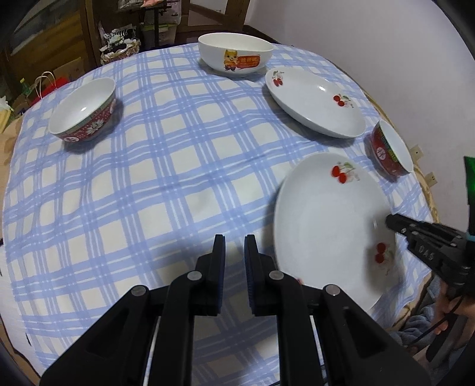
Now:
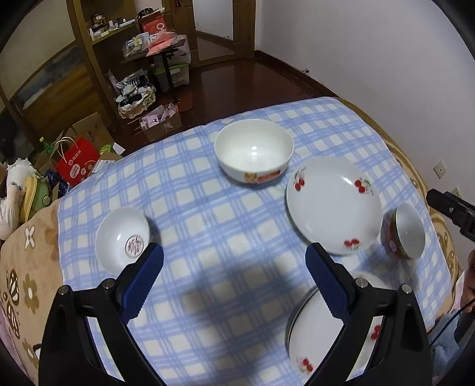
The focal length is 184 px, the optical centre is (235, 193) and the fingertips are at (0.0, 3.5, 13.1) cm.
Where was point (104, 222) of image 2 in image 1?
[70, 96]
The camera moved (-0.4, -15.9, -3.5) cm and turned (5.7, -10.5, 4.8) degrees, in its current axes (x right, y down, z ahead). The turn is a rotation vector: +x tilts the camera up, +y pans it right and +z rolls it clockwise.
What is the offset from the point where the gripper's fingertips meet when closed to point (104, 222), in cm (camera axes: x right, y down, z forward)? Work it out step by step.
Match in image 1: (70, 96)
Lens distortion: too large to triangulate
Depth by eye ≈ 25.1 cm
Right of the camera ≈ -22.2 cm
Down from the camera ≈ 5.0 cm
From the fingertips = (right, down, depth) - fingertips = (-22.2, 5.0, 25.1) - (0.0, 3.5, 13.1) = (-22.2, 1.5, 12.0) cm
Between the fingers? no
